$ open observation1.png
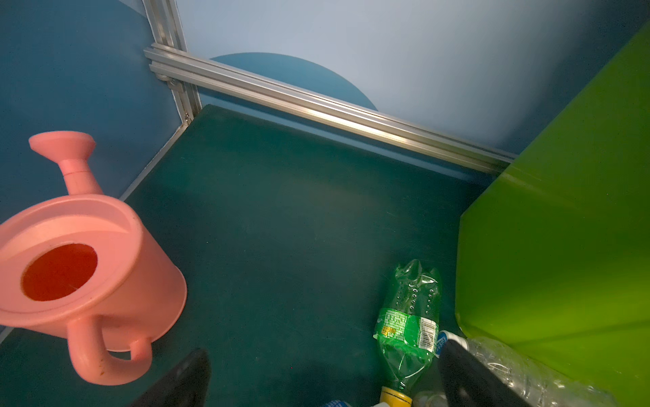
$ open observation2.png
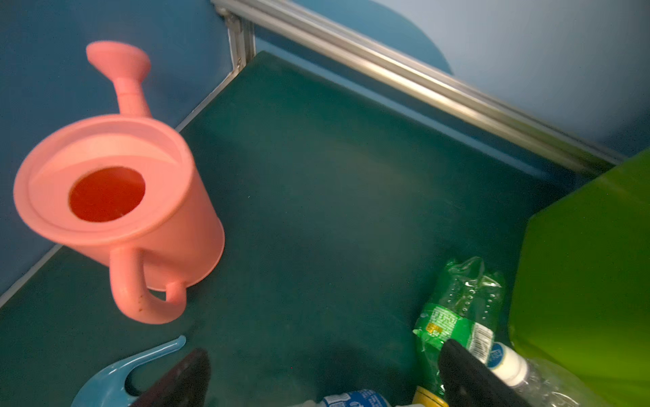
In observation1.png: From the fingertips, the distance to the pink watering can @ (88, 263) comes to 0.196 m.
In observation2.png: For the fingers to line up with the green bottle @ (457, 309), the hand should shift 0.144 m to the right.
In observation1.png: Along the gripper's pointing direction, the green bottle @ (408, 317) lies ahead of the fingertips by 0.127 m.
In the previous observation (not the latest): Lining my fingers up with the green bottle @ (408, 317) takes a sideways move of 0.104 m to the right.
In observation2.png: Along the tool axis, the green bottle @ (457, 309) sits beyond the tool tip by 0.110 m.
